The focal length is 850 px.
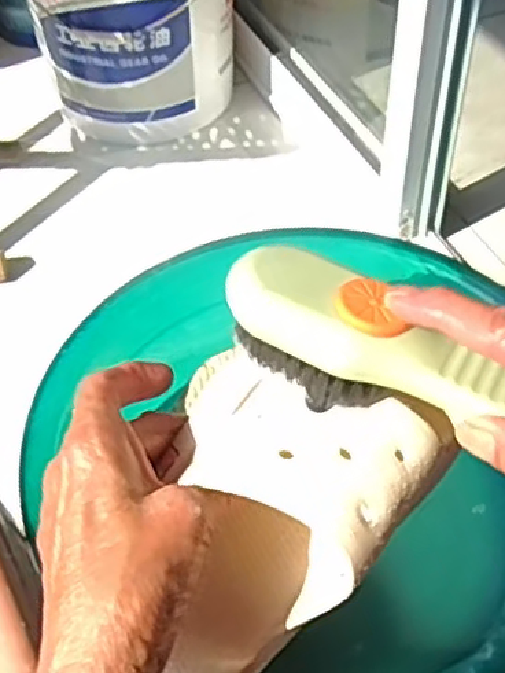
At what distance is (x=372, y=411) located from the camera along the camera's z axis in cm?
32.0

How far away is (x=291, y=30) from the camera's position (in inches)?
48.65

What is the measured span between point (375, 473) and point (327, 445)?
2.0 centimetres

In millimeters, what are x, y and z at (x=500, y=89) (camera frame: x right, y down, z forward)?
(376, -374, 1275)

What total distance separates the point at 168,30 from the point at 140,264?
304 millimetres

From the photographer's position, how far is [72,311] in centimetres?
101.1

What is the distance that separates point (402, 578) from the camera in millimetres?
692

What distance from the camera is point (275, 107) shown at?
125.0 centimetres

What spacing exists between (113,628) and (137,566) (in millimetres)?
20

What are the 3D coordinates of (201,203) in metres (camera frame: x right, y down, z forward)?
(-0.068, -0.175, 1.125)

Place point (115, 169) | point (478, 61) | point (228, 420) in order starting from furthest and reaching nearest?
1. point (478, 61)
2. point (115, 169)
3. point (228, 420)

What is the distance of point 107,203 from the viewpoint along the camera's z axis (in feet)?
3.71

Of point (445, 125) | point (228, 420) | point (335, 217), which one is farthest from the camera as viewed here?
point (335, 217)

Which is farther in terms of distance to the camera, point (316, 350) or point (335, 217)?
point (335, 217)

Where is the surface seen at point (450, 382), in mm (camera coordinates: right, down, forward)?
(67, 15, 284)

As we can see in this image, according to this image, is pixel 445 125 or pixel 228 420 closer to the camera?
pixel 228 420

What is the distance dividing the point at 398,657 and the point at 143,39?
79.2 cm

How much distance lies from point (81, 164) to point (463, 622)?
0.81 metres

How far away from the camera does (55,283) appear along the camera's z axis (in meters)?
1.04

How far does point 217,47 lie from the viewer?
3.841ft

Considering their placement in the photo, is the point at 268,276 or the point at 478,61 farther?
the point at 478,61

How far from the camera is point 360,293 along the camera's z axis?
0.974 feet

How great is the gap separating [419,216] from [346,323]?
749mm
